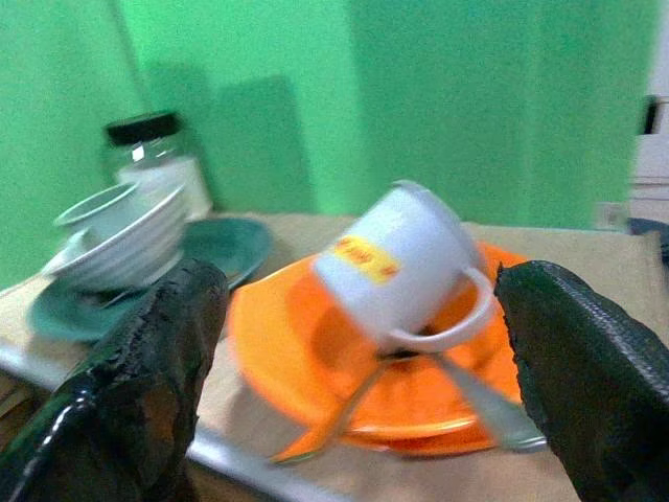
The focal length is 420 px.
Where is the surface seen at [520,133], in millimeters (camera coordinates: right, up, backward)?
(157, 96, -360)

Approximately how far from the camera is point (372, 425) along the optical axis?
0.646 feet

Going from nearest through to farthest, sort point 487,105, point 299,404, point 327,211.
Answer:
point 299,404 < point 487,105 < point 327,211

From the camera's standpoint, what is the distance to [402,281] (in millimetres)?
230

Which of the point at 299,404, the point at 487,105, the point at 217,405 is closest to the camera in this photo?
the point at 299,404

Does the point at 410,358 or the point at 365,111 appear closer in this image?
the point at 410,358

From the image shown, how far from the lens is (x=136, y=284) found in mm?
374

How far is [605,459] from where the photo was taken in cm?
6.5

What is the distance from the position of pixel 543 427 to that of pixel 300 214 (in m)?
0.459

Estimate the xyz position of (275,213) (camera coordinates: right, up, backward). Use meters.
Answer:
(-0.078, 0.042, -0.549)

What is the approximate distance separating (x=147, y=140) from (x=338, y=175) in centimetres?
24.0

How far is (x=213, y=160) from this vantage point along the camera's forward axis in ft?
1.849

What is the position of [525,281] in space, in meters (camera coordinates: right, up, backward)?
(0.039, -0.007, -0.087)

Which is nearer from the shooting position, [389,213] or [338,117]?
[389,213]

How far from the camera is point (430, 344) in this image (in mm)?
216

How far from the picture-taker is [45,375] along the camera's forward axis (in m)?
0.318

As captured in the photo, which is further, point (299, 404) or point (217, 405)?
point (217, 405)

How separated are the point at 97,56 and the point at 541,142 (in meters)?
0.549

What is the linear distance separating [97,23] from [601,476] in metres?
0.678

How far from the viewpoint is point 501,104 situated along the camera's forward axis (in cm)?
35.8

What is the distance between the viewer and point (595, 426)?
0.067 m

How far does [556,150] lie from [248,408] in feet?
1.019

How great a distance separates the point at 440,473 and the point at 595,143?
0.923 ft
